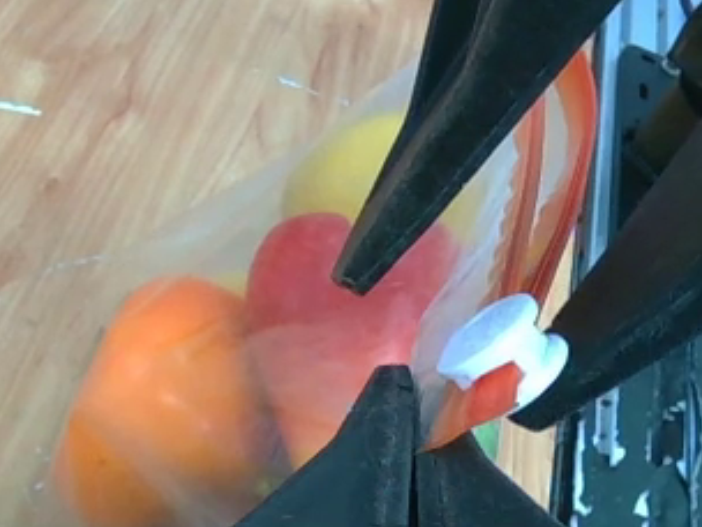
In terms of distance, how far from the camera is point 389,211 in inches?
4.73

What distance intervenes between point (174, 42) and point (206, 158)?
0.254 feet

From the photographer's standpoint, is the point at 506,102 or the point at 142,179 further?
the point at 142,179

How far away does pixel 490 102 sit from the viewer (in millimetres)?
107

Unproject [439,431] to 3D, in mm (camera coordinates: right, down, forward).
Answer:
(11, 21, 112)

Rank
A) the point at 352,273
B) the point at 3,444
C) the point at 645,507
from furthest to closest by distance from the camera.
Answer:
the point at 645,507 → the point at 3,444 → the point at 352,273

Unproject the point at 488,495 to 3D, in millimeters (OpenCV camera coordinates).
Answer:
(14, 24, 92)

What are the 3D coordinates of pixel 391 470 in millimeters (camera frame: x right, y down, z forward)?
(5, 23, 99)

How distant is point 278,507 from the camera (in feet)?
0.292

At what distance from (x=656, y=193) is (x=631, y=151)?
42.3 cm

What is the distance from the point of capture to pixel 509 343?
0.366ft

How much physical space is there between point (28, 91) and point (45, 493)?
199 mm

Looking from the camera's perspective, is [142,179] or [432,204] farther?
[142,179]

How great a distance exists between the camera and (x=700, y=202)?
121mm

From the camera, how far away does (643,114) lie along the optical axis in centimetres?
56.6

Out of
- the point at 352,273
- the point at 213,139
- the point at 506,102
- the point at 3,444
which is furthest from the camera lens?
the point at 213,139

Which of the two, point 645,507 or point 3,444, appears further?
point 645,507

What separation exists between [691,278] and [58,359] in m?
0.315

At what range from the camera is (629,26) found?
63.2cm

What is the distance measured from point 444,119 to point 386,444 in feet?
0.132

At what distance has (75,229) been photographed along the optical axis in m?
0.412

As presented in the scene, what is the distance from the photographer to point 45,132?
1.429 feet
